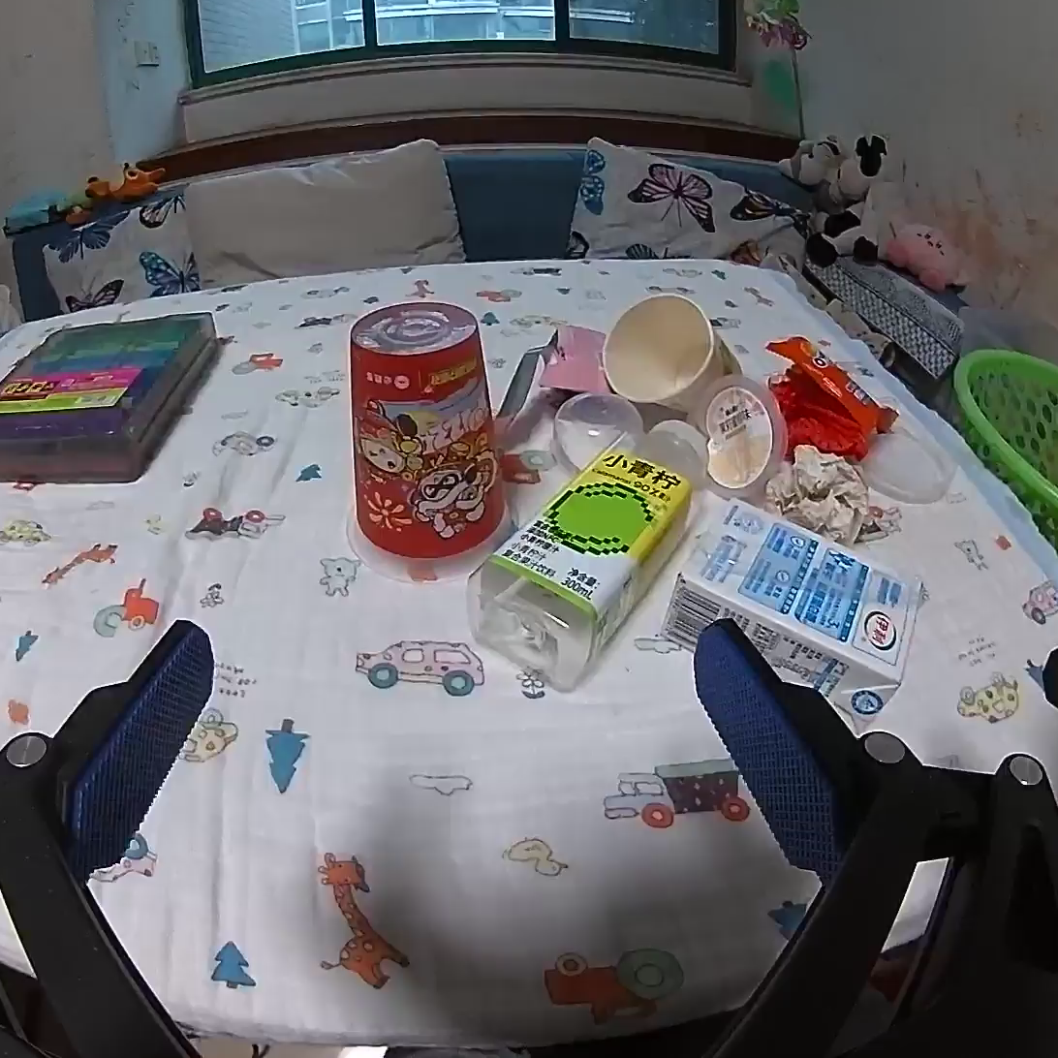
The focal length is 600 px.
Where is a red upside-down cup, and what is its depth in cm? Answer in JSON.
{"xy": [425, 442], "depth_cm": 25.2}
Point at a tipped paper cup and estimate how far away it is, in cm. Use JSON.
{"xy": [662, 351], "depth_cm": 34.1}
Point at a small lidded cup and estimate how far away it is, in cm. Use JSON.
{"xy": [740, 434], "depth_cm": 30.9}
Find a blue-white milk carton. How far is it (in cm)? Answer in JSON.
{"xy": [798, 597], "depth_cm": 20.7}
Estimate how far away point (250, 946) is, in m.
0.144
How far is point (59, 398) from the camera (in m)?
0.383
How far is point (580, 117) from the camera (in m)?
1.447
